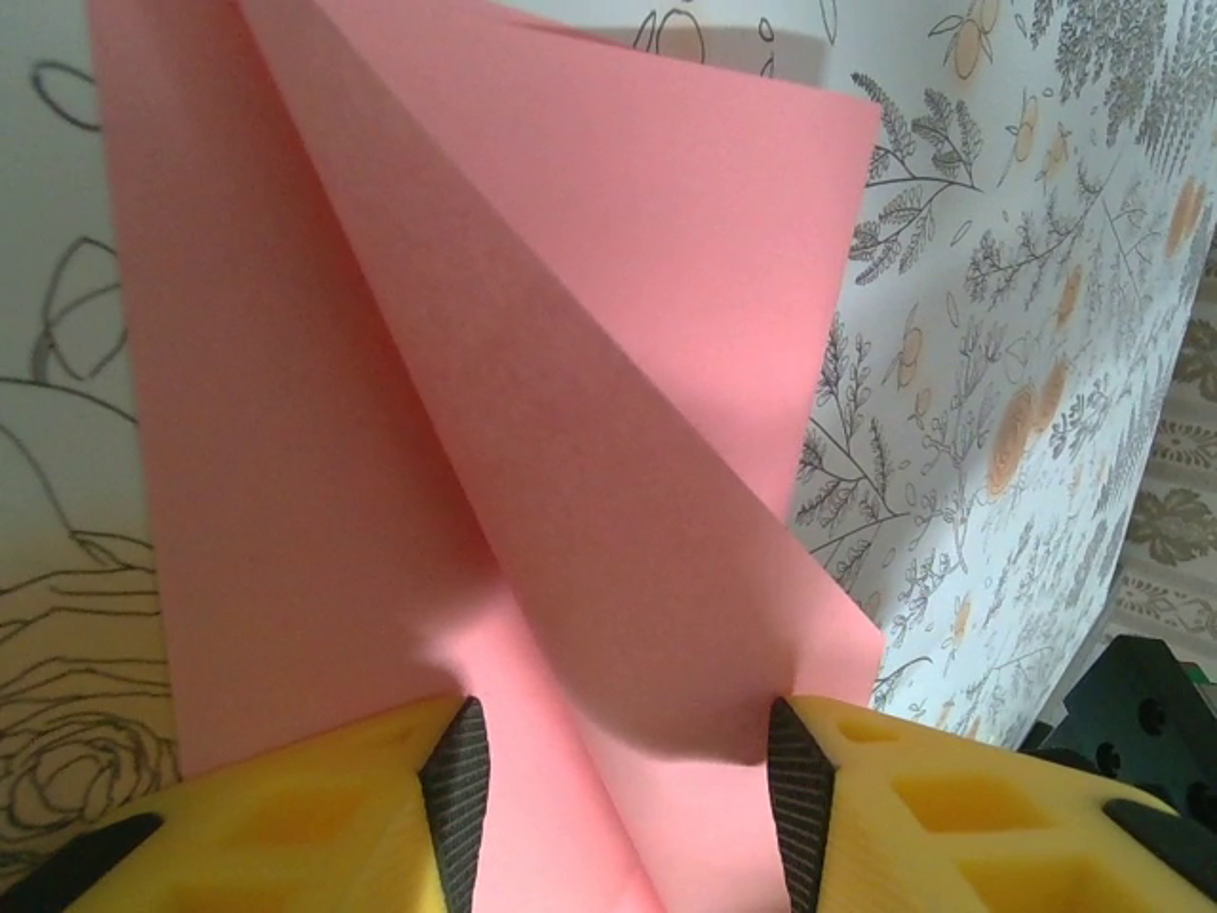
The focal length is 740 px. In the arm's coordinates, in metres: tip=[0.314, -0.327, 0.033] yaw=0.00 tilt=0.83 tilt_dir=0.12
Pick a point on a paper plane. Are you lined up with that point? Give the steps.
Paper plane: at (571, 381)
Where the gripper would land if it went straight down: (612, 718)
Gap right in the picture ≈ -0.006 m
Gap up in the picture ≈ 0.046 m
Picture right, in the arm's axes = (cos(yaw), sin(yaw)) = (cos(0.00), sin(0.00)) = (1.000, 0.000)
Picture up, in the arm's axes = (-sin(yaw), cos(yaw)) = (0.000, 1.000)
Move = gap right × picture right + gap up × picture up = -0.006 × (1.000, 0.000) + 0.046 × (0.000, 1.000) = (-0.006, 0.046) m
New position = tip + move = (0.314, -0.327) + (-0.006, 0.046) = (0.308, -0.281) m
Length of the move = √((-0.006)² + 0.046²) = 0.046 m
Lined up (within 0.02 m)? 0.046 ≥ 0.02, so no
